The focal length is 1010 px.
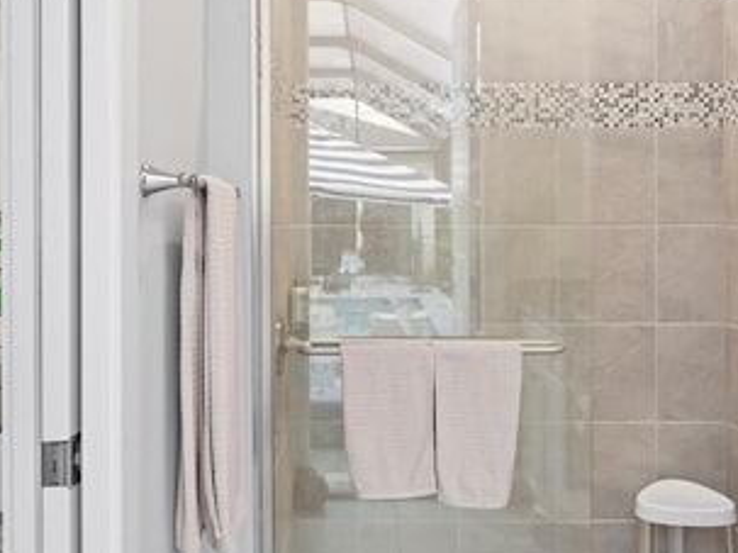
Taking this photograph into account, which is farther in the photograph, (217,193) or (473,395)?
(473,395)

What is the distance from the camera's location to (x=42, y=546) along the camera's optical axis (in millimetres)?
1334

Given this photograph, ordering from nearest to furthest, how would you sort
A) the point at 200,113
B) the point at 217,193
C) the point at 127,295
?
the point at 127,295 → the point at 217,193 → the point at 200,113

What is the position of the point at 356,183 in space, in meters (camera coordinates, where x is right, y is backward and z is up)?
(-0.03, -2.32, 0.21)

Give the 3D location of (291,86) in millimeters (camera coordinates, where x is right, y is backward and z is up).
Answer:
(-181, -2317, 441)

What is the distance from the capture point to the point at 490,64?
7.51ft

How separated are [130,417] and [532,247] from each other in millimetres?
1147

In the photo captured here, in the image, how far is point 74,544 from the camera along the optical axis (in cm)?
137

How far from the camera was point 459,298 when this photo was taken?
231cm

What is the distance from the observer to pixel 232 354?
184 centimetres

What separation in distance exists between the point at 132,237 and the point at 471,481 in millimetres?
1158

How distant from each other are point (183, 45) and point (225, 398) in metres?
0.67

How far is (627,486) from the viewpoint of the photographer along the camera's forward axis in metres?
2.74

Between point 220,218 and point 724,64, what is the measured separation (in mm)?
1590

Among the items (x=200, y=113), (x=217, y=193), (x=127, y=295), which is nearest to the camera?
(x=127, y=295)

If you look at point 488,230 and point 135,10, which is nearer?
point 135,10

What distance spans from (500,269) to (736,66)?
0.96 metres

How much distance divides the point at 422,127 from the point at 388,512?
889 millimetres

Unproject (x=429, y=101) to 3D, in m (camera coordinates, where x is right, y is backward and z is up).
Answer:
(0.14, -2.29, 0.40)

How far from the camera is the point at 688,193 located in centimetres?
273

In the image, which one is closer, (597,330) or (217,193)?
(217,193)

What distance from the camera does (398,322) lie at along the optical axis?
2.32m

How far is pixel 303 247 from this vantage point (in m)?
2.34
